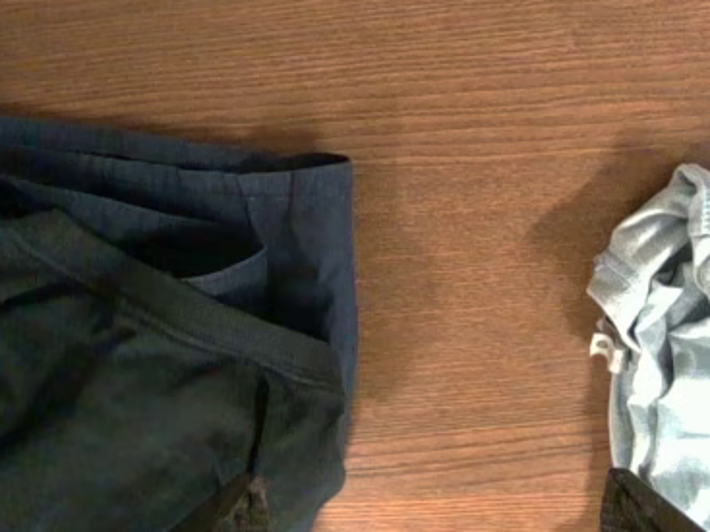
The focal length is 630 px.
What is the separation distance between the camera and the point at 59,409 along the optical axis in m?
0.284

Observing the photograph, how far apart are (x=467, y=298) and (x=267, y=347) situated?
10.4 centimetres

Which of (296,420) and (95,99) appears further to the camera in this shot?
(95,99)

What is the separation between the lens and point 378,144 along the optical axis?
32.1cm

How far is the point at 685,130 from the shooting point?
289 millimetres

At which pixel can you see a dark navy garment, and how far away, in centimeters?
(31, 378), 29.4 centimeters

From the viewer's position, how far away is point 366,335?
13.07 inches

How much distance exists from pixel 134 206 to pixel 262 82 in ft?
0.289

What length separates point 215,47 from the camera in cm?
33.4

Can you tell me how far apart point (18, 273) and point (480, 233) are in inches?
8.45

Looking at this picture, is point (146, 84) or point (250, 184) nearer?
point (250, 184)

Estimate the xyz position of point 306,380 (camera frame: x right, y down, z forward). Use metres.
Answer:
(-0.020, 0.050, 0.279)

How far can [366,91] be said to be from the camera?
0.320m

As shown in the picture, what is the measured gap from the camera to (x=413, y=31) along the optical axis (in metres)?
0.313

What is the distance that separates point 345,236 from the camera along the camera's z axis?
29.6 cm

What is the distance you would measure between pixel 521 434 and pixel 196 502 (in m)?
0.161

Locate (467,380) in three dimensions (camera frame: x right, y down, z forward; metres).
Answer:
(0.059, 0.060, 0.323)
